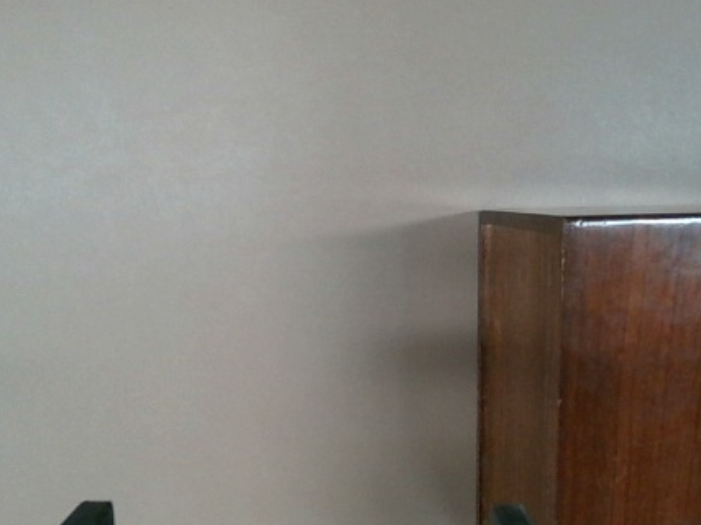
The estimated depth of the point at (293, 476) from the camera is 60.6 cm.
From the look of it, the point at (342, 317) is 59.3 cm from the camera.
From the viewpoint of this photo, the point at (363, 192) is 58.3 cm away.
In camera coordinates, the point at (368, 31) has a depth of 56.9 cm.
The distance separating the point at (132, 378) and the point at (342, 317) is roughly 20.6 cm.
The distance between the lens and the point at (132, 378) is 59.1 cm.
